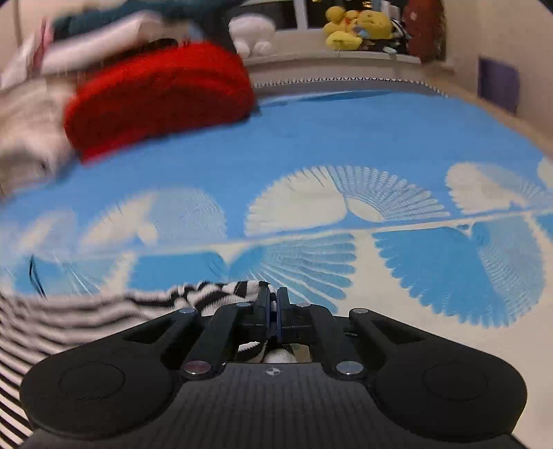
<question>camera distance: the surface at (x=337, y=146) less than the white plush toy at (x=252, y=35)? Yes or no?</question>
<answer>Yes.</answer>
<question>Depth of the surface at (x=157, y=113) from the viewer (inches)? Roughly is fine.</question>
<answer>It's 23 in away.</answer>
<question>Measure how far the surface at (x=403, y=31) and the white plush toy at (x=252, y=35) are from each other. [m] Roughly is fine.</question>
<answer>About 0.74 m.</answer>
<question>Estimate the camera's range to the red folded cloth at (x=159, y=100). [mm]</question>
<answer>Roughly 558 mm.</answer>
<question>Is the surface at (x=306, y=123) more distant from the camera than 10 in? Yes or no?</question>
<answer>Yes.</answer>
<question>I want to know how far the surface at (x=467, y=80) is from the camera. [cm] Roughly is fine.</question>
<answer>Roughly 78 cm.</answer>
